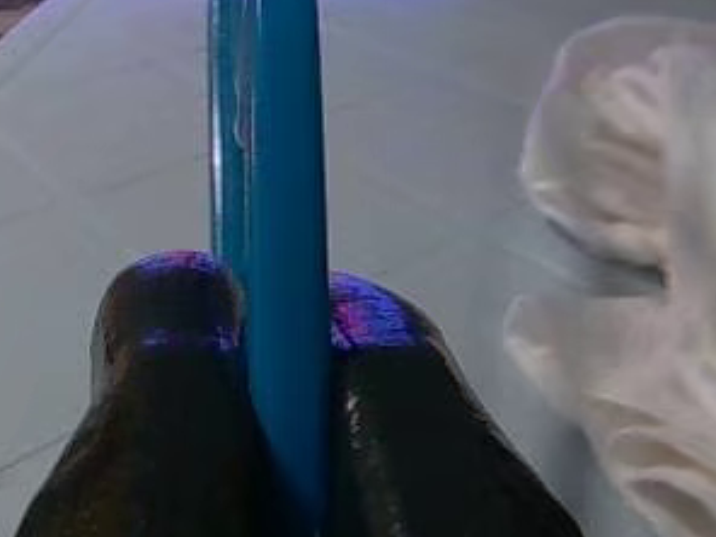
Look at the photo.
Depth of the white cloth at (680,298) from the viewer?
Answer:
23.3 centimetres.
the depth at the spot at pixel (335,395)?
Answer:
7.4 centimetres.
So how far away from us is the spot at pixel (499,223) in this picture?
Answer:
36.6 centimetres.
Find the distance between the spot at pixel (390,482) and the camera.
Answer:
6.5 centimetres.
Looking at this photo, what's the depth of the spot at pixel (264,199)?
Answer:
7.6 centimetres.
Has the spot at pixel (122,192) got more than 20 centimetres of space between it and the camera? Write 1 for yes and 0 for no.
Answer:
1
